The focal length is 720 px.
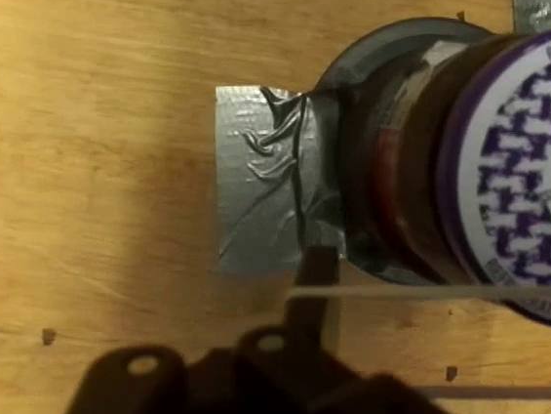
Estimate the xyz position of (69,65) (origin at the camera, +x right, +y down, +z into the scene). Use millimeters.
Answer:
(-72, -50, 268)

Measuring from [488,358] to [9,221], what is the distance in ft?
0.62

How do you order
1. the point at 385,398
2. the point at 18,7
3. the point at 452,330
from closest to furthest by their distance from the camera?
the point at 385,398, the point at 18,7, the point at 452,330

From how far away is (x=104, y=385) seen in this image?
109 millimetres

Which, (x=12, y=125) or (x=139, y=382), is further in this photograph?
(x=12, y=125)

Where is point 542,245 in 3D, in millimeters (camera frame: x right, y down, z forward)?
(53, 8, 138)

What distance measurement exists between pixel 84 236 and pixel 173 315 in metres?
0.04

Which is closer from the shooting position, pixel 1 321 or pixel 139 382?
pixel 139 382

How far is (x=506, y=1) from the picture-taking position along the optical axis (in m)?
0.27

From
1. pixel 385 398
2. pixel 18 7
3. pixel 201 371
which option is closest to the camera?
pixel 385 398

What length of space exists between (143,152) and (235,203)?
0.04 m

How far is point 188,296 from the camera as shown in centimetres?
27.8

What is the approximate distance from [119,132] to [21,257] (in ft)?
0.18

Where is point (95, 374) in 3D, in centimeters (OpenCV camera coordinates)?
(-2.6, 2.5, 11.3)

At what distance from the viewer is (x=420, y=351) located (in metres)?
0.28

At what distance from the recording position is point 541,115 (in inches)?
5.41

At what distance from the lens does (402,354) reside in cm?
28.5

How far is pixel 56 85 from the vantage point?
26.8 centimetres

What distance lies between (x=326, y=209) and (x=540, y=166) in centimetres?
14.1

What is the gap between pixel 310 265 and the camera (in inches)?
5.75

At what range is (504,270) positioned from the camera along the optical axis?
0.14m

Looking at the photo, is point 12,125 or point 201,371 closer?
point 201,371

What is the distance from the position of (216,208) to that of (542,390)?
0.15 metres
